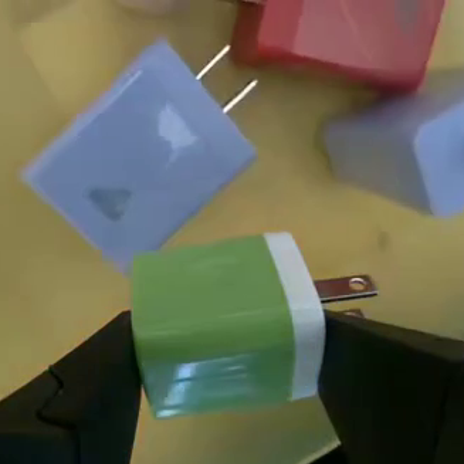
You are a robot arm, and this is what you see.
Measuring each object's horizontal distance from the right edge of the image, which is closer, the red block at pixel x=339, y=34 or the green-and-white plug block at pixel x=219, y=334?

The red block

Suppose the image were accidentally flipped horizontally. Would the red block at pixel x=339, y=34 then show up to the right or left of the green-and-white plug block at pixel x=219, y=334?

Left

